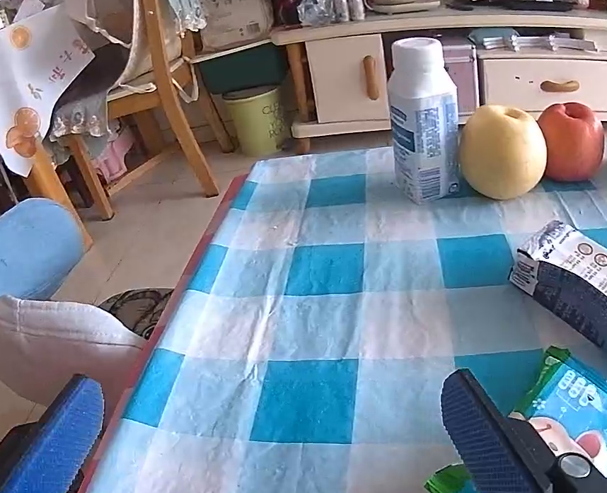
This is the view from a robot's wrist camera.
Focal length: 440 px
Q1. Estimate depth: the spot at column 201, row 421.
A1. 9.0 inches

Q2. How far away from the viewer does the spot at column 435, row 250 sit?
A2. 12.3 inches

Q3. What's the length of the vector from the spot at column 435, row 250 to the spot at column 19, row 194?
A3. 53.7 inches

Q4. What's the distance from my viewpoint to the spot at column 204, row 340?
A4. 11.0 inches

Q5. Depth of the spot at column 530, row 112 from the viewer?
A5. 48.8 inches

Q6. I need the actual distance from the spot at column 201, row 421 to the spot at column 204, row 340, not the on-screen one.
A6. 2.5 inches

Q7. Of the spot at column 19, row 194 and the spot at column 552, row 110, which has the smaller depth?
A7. the spot at column 552, row 110

